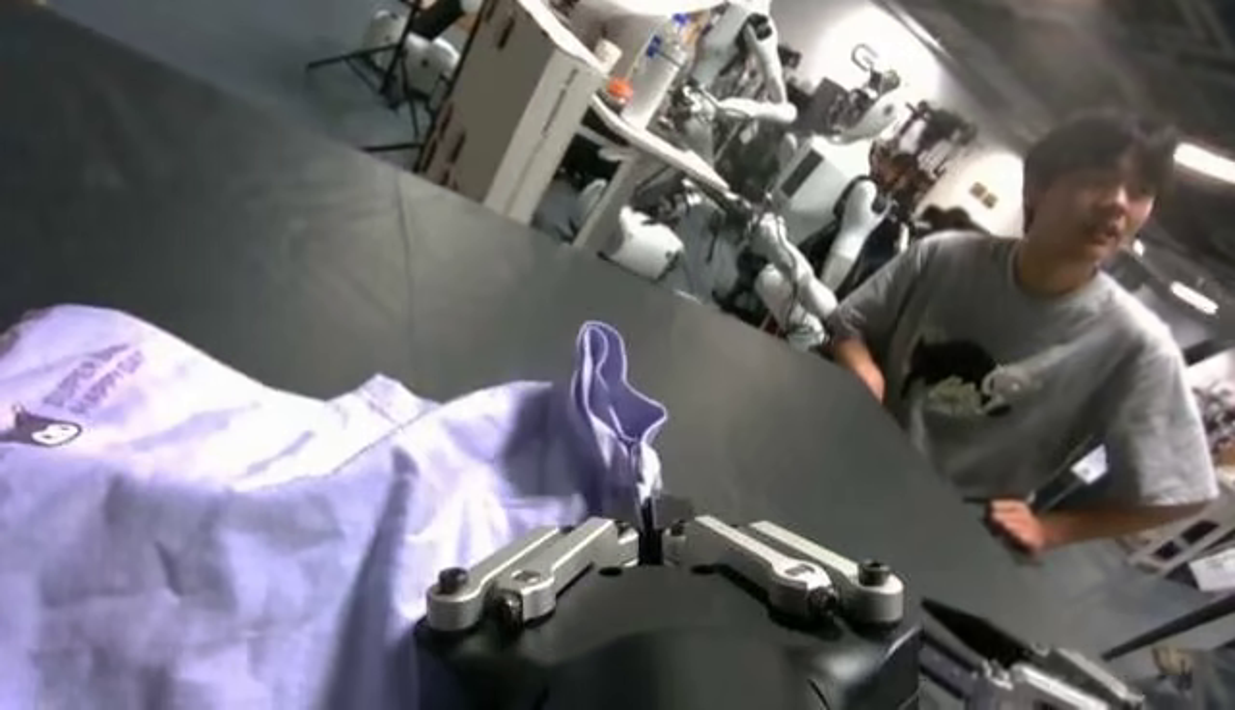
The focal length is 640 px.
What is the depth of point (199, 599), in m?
0.216
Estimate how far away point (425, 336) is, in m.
0.398
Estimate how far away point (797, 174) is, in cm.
206.6
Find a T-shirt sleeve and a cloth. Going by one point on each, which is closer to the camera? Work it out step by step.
T-shirt sleeve: pixel (1160, 460), depth ≈ 97.6 cm
Cloth: pixel (182, 556), depth ≈ 22.0 cm
Compare the depths: 22.0 < 97.6
Answer: cloth
